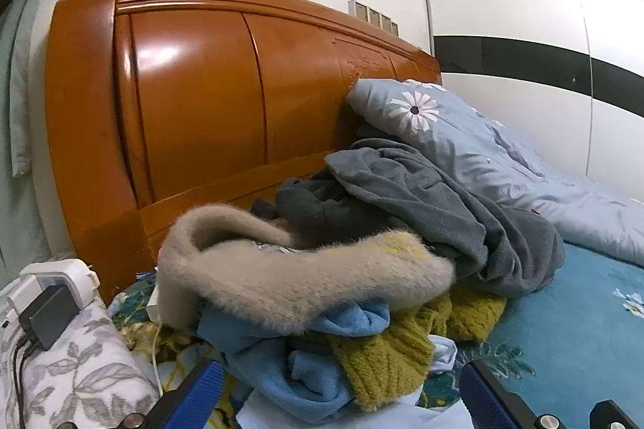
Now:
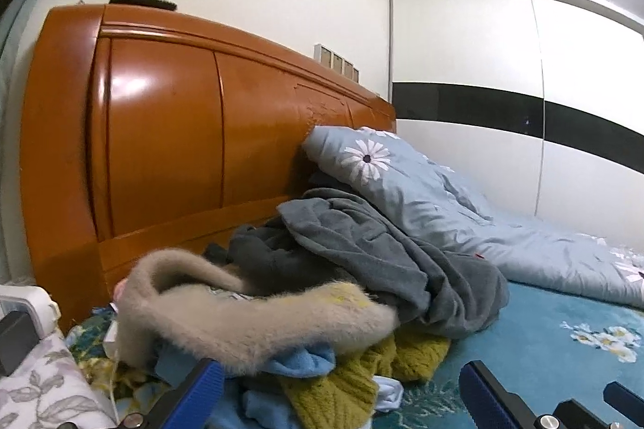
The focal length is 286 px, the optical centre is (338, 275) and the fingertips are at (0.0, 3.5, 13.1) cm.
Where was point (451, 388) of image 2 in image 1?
[505, 351]
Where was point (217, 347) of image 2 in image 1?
[261, 304]
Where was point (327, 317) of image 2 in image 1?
[382, 269]
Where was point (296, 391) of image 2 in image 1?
[347, 351]
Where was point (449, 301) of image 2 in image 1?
[508, 257]
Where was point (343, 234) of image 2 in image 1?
[396, 182]
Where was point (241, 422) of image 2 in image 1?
[287, 384]
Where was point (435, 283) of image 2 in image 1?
[494, 237]
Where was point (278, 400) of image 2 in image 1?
[327, 361]
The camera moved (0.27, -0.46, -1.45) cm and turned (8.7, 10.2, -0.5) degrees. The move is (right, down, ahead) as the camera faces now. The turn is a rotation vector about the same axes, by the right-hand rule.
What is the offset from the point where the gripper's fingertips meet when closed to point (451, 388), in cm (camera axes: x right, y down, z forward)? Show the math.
Same point in image 1: (505, 351)
Lens distortion: too large to triangulate
Depth by eye ≈ 25.0 cm
Right of the camera ≈ 11.1 cm
Down from the camera ≈ 11.1 cm
Offset = (right, down, depth) - fingertips = (11.1, 11.1, 25.0) - (0.0, 3.5, 13.1) = (11.1, 7.6, 11.9) cm
Between the fingers? no
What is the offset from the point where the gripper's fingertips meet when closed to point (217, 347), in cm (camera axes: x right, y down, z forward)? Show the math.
Same point in image 1: (261, 304)
Lens distortion: too large to triangulate
Depth by eye ≈ 14.2 cm
Right of the camera ≈ -6.5 cm
Down from the camera ≈ 3.9 cm
Offset = (right, down, depth) - fingertips = (-6.5, 3.9, 14.2) - (0.0, 3.5, 13.1) = (-6.5, 0.4, 1.1) cm
Between the fingers? no
